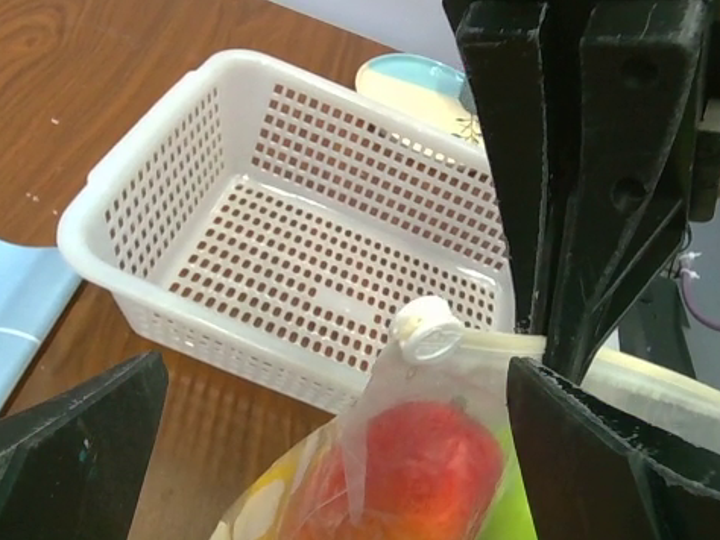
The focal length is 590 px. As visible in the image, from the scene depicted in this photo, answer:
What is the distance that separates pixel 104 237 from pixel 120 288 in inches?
2.33

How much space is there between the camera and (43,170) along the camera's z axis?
47.5cm

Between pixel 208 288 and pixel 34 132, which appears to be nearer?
pixel 208 288

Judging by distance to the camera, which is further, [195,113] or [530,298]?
[195,113]

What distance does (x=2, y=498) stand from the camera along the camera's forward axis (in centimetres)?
8.2

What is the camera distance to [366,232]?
21.22 inches

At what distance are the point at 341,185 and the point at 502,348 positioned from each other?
1.261 ft

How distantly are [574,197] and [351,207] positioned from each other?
38.7 centimetres

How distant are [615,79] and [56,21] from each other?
63.5 cm

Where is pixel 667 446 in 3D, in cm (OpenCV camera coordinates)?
(4.7, 2.7, 8.9)

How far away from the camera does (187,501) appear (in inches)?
13.89

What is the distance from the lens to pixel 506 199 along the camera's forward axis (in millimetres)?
165

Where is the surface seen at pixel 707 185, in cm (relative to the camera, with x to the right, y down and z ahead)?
(10.3, -2.5, 17.3)

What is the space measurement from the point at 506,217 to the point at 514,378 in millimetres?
49

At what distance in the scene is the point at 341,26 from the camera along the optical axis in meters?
0.836

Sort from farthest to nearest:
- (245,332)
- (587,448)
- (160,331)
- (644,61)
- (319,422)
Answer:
(319,422), (160,331), (245,332), (644,61), (587,448)

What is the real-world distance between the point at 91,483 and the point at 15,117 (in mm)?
492

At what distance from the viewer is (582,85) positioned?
0.132 m

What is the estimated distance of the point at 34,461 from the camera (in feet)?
0.294

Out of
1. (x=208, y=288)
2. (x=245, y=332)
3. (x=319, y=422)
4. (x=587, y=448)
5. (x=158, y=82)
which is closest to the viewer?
(x=587, y=448)

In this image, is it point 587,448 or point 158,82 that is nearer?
point 587,448

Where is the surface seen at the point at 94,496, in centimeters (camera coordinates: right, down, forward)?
(-4.9, 4.2, 11.0)

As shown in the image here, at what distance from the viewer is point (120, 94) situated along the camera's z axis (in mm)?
561
